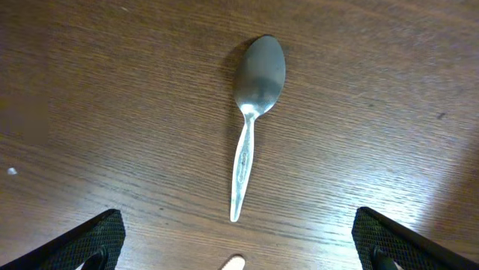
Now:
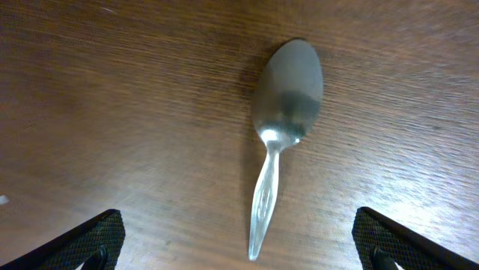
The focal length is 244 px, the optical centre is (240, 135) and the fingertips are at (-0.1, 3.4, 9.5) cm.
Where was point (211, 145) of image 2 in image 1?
[201, 118]
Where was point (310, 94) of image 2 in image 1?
[276, 76]
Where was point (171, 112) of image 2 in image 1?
[170, 91]
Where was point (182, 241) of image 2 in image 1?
[174, 207]
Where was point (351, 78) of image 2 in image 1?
[307, 66]
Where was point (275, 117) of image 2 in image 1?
[251, 93]
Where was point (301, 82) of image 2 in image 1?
[270, 66]
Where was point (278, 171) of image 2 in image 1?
[253, 137]
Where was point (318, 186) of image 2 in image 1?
[285, 154]
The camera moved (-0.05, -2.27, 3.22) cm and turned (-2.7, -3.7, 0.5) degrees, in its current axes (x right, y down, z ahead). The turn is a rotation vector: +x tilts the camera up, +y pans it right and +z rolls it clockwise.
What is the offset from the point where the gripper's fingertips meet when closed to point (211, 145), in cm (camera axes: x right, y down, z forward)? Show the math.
Same point in image 1: (201, 118)
Lens distortion: small
Without the rotation = (201, 118) rotated by (2.7, 3.7, -0.5) degrees = (217, 107)
Disparity in y = 107 − 145 = -38 px
Pixels from centre = 107 − 135 = -28 px
Depth = (focal length × move down − pixels from centre × move ahead) / disparity = (244 × (-2.27) − (-28) × 3.22) / (-38) = (-553.88 − (-90.16)) / (-38) = -463.72 / (-38) = 12.2 cm
Right of the camera = (x − centre x) × depth / focal length = (211 − 240) × 12.2 / 244 = -1.4 cm
Down from the camera = (y − centre y) × depth / focal length = (145 − 135) × 12.2 / 244 = 0.5 cm
From the fingertips = (right, down, depth) − fingertips = (-1.4, 0.5, 12.2) − (-0.1, 3.4, 9.5) = (-1.3, -2.9, 2.7) cm
Is that point where the fingertips would close? no
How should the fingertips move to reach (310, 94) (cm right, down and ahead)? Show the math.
Same point in image 1: (276, 76)
Lens distortion: small
Without the rotation = (276, 76) rotated by (2.7, 3.7, -0.5) degrees = (292, 63)
Disparity in y = 63 − 94 = -31 px
Pixels from centre = 63 − 135 = -72 px
Depth = (focal length × move down − pixels from centre × move ahead) / disparity = (244 × (-2.27) − (-72) × 3.22) / (-31) = (-553.88 − (-231.84)) / (-31) = -322.04 / (-31) = 10.4 cm
Right of the camera = (x − centre x) × depth / focal length = (310 − 240) × 10.4 / 244 = 3.0 cm
Down from the camera = (y − centre y) × depth / focal length = (94 − 135) × 10.4 / 244 = -1.7 cm
From the fingertips = (right, down, depth) − fingertips = (3.0, -1.7, 10.4) − (-0.1, 3.4, 9.5) = (3.1, -5.1, 0.9) cm
Is that point where the fingertips would close? no
